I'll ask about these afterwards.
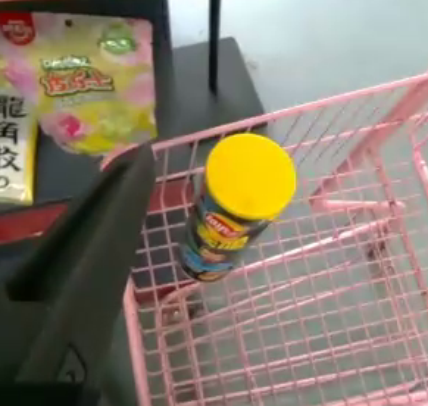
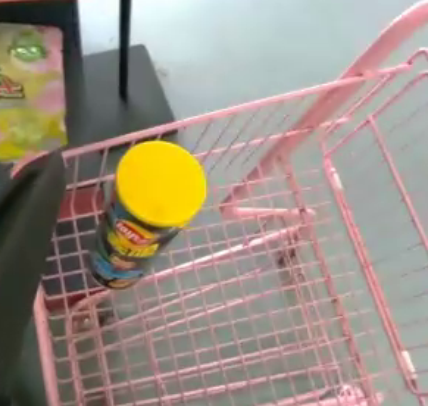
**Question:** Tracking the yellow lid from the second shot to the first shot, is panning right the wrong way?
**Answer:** no

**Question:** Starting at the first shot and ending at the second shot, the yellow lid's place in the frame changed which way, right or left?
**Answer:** left

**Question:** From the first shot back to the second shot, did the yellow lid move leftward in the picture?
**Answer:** yes

